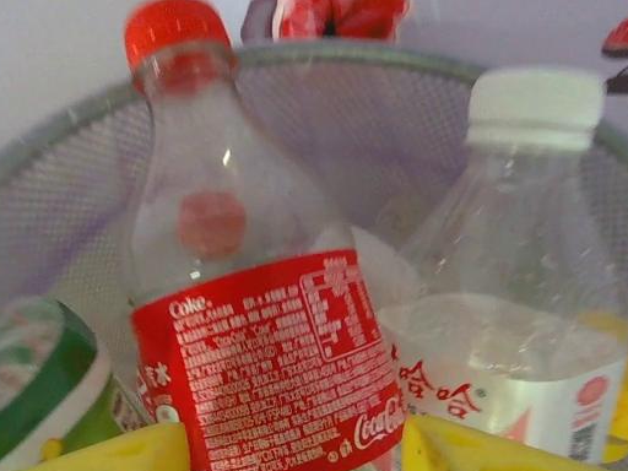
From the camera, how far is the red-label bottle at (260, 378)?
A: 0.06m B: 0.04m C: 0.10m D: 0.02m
C: 0.10m
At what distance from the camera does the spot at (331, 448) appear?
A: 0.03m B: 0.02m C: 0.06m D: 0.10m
D: 0.10m
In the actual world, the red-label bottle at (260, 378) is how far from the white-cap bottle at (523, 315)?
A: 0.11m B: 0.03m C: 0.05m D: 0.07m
D: 0.07m
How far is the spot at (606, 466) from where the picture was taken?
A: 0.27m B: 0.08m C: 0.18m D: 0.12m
C: 0.18m
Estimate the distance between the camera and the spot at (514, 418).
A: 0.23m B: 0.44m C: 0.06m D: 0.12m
D: 0.12m
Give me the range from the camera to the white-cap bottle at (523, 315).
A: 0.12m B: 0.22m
A: 0.12m
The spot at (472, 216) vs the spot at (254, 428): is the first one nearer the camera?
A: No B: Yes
A: No
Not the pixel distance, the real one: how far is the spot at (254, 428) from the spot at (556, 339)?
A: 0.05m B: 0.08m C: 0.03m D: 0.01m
B: 0.08m
